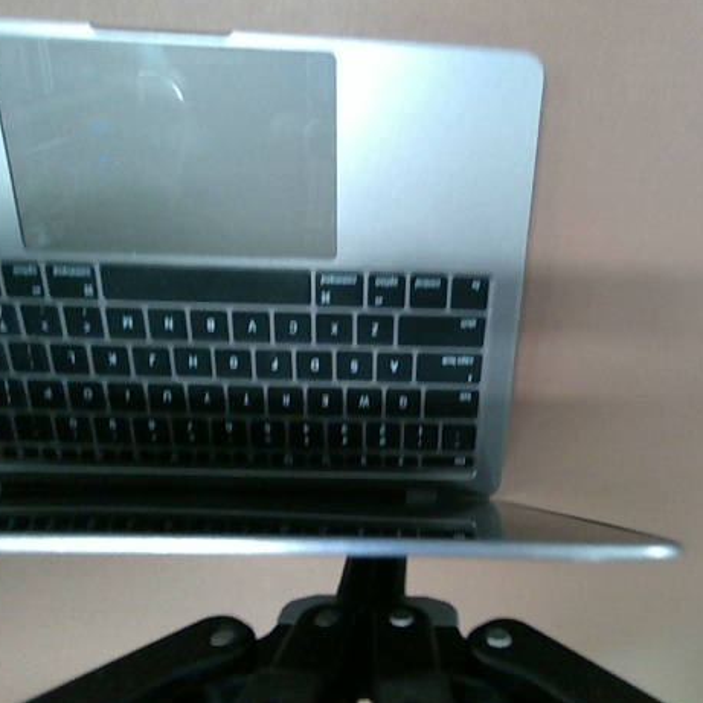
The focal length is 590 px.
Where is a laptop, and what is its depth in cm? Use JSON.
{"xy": [227, 256], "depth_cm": 25.8}
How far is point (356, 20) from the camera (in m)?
0.237
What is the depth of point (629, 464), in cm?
31.5
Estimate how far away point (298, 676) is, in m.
0.095
